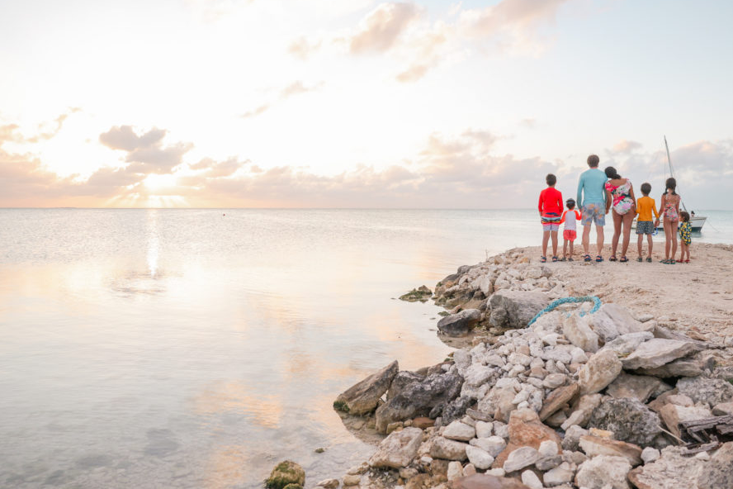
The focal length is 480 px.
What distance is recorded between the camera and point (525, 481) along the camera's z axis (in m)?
4.09

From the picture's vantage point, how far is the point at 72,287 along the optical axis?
17.3 m

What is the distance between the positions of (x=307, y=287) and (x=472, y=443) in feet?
41.5

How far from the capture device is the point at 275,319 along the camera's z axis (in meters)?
12.2

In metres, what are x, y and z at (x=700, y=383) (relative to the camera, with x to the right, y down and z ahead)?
(3.35, 1.40, 4.73)

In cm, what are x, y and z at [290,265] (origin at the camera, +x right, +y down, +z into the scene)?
(-369, 103, 2375)

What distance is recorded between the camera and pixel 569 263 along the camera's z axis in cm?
1343

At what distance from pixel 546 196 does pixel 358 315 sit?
6.19m

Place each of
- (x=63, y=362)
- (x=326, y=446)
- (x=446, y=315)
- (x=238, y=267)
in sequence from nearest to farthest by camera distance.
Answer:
(x=326, y=446) < (x=63, y=362) < (x=446, y=315) < (x=238, y=267)

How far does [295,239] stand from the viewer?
43.4 meters

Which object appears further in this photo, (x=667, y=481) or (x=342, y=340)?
(x=342, y=340)

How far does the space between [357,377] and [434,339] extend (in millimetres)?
2726

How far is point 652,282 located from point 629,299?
1583mm

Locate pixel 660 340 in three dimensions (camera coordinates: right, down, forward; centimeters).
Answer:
(326, 107, 522)

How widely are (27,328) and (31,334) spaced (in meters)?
0.65

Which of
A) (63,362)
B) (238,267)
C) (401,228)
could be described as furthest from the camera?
(401,228)

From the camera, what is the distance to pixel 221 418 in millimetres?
6624

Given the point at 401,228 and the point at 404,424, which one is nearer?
the point at 404,424

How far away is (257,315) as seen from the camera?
41.7ft

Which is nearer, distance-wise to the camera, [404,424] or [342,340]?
[404,424]

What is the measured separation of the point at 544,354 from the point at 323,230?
53360 millimetres

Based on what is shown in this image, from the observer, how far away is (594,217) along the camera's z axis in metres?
12.5

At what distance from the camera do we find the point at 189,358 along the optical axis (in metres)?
9.06
